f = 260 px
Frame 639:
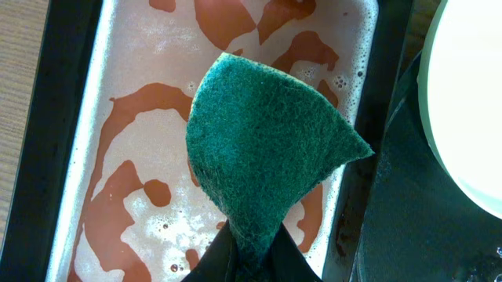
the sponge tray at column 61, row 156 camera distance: 15.3 centimetres
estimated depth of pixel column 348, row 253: 14.0 centimetres
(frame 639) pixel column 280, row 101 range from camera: 8.0 centimetres
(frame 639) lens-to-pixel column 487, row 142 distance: 15.8 centimetres
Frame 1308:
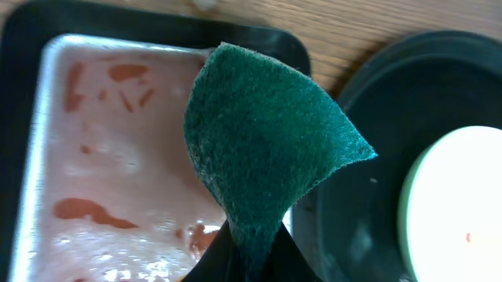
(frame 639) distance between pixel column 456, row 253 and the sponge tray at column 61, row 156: 26.3 centimetres
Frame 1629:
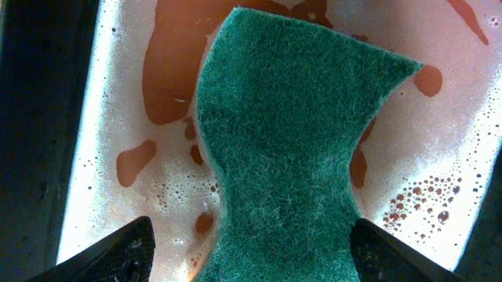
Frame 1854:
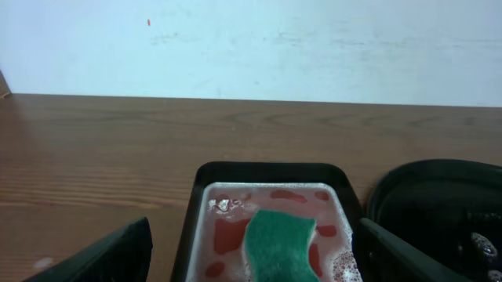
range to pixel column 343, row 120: 53.8 centimetres
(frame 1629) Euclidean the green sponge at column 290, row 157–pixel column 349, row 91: 3.1 centimetres
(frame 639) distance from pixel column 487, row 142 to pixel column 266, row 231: 16.7 centimetres
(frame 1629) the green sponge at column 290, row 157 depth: 9.0 centimetres
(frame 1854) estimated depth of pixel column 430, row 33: 54.1 centimetres
